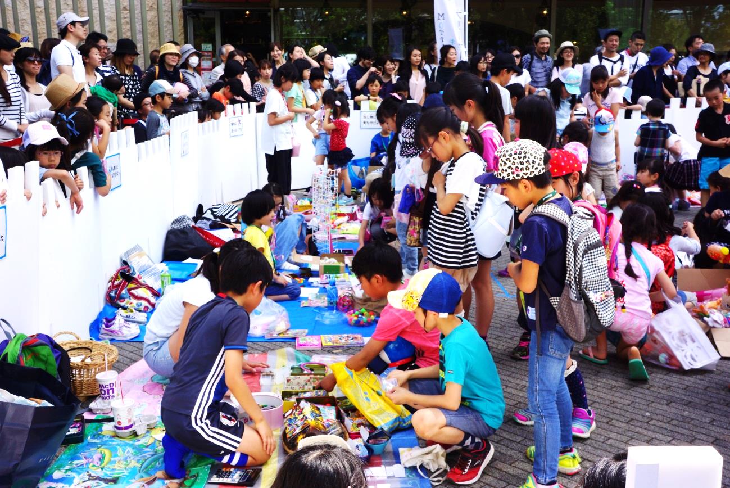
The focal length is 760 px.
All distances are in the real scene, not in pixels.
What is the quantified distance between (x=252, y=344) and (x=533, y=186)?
2.87 meters

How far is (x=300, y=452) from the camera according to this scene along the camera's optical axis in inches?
67.2

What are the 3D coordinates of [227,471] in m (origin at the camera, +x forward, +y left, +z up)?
(3.76, 0.68, -1.12)

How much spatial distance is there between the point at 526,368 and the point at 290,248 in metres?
2.93

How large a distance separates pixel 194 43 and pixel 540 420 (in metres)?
14.1

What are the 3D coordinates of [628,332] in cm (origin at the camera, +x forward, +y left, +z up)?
(497, -172, -58)

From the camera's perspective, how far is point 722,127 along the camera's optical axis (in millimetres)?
8641

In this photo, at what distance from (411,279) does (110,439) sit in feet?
6.16

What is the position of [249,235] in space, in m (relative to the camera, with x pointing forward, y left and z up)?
(5.94, 0.90, 0.07)

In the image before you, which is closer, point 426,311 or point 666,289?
point 426,311

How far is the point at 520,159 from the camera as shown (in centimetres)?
333

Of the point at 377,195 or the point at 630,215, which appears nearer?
the point at 630,215

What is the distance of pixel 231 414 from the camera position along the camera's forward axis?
386cm

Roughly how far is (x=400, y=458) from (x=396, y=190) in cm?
284

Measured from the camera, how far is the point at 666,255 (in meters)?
5.49

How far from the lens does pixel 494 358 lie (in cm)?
517

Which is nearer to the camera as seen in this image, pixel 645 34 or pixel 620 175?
pixel 620 175

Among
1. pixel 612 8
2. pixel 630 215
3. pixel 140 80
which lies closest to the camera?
pixel 630 215

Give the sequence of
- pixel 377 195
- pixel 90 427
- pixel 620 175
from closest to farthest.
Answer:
pixel 90 427 → pixel 377 195 → pixel 620 175

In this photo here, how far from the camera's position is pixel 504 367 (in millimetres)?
5023

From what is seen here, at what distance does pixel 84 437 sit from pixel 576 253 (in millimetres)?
2742

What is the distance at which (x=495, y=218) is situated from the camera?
179 inches

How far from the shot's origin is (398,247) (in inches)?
279
